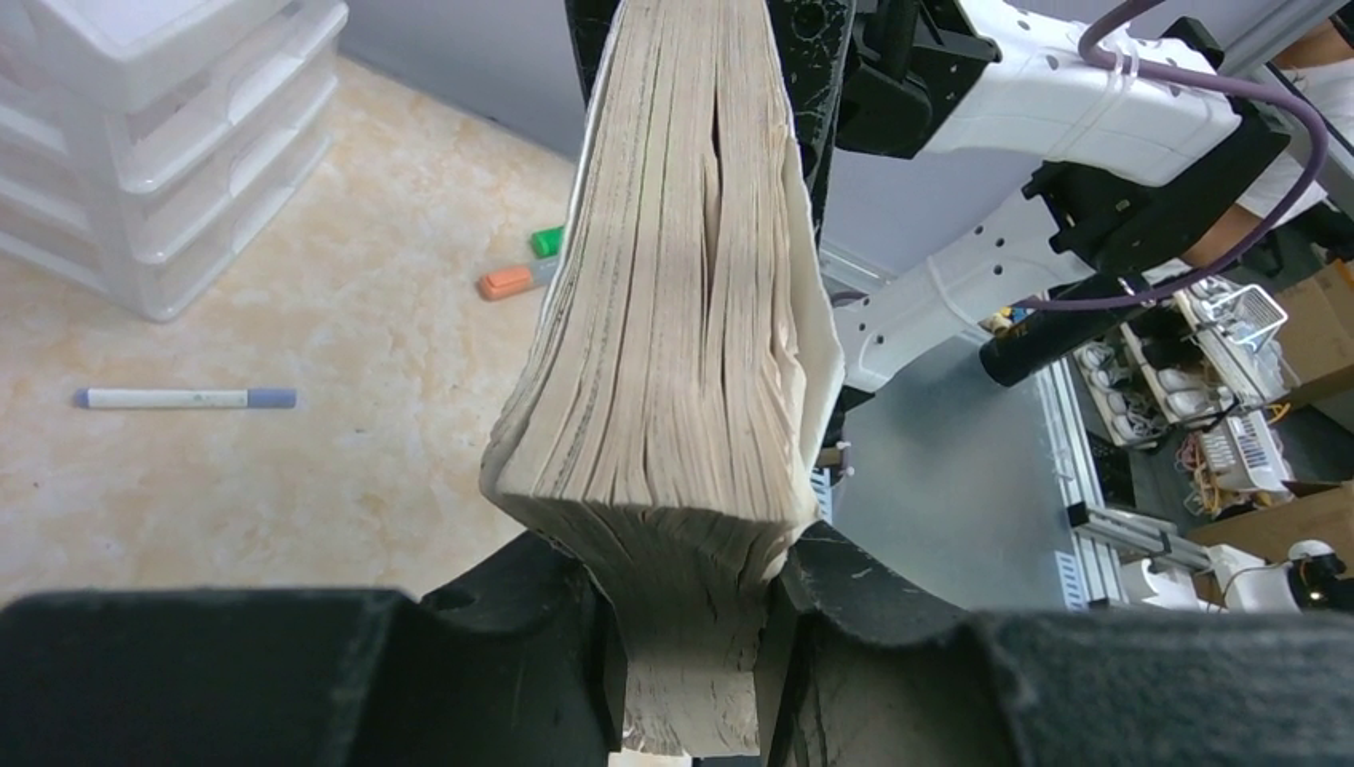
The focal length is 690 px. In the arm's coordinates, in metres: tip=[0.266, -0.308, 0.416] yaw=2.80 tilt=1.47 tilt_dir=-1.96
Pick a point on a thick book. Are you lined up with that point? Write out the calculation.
Thick book: at (687, 320)
Spot straight below the gripper: (429, 717)
Error right in the image ≈ -0.029 m, ignoring height (the point only appears right of the landing spot because of the viewpoint)
Error up in the image ≈ -0.011 m, ignoring height (the point only appears above the landing spot because of the viewpoint)
Image right, in the arm's axes = (cos(yaw), sin(yaw)) = (cos(2.80), sin(2.80)) = (-0.942, 0.335)
Image up, in the arm's axes = (-sin(yaw), cos(yaw)) = (-0.335, -0.942)
Move = error right · image right + error up · image up = -0.029 · (-0.942, 0.335) + (-0.011) · (-0.335, -0.942) = (0.031, 0.001) m
Goal = tip + move = (0.266, -0.308) + (0.031, 0.001) = (0.297, -0.307) m
Length of the move = √(0.031² + 0.001²) = 0.031 m
Lined up (within 0.02 m)? 0.031 ≥ 0.02, so no
